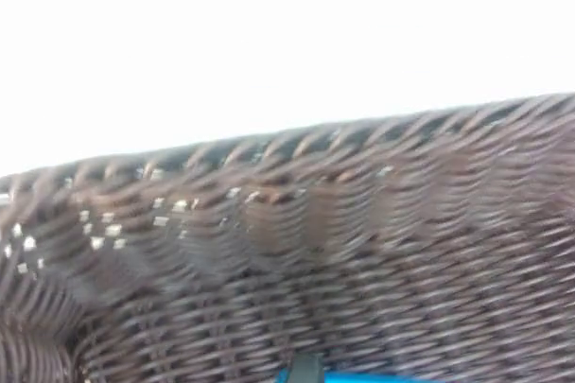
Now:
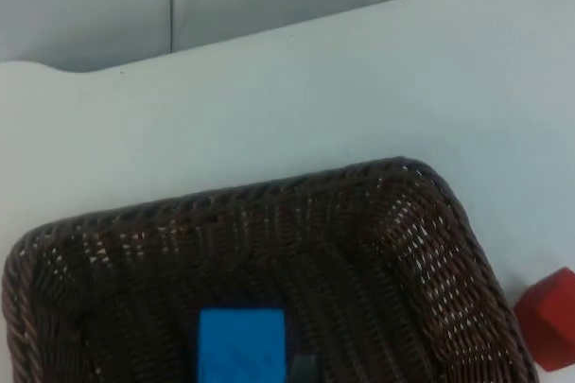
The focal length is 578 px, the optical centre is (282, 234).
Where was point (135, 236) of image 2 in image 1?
[181, 205]
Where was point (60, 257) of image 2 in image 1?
[30, 241]
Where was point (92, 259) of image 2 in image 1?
[96, 242]
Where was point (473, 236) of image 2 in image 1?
out of view
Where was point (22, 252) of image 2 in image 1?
out of view
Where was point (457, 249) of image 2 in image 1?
out of view
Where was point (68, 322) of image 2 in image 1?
[50, 353]
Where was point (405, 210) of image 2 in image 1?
out of view
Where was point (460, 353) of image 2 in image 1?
out of view
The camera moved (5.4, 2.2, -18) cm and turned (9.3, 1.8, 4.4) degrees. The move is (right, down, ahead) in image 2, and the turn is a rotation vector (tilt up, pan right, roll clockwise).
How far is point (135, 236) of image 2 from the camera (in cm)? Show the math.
In image 1: (181, 205)
Lens distortion: small
Without the rotation = (181, 205) rotated by (-9.3, -1.8, -4.4) degrees = (163, 308)
Parallax in y = 308 - 236 = 72 px
Pixels from centre = 308 - 234 = 74 px
Depth = (focal length × move down - pixels from centre × move ahead) / parallax = (578 × 2.2 - 74 × (-18)) / 72 = (1271.6 - (-1332)) / 72 = 2603.6 / 72 = 36.2 cm
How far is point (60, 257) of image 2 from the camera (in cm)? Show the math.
In image 1: (30, 241)
Lens distortion: small
Without the rotation = (30, 241) rotated by (-9.3, -1.8, -4.4) degrees = (8, 357)
Parallax in y = 357 - 257 = 100 px
Pixels from centre = 357 - 234 = 123 px
Depth = (focal length × move down - pixels from centre × move ahead) / parallax = (578 × 2.2 - 123 × (-18)) / 100 = (1271.6 - (-2214)) / 100 = 3485.6 / 100 = 34.9 cm
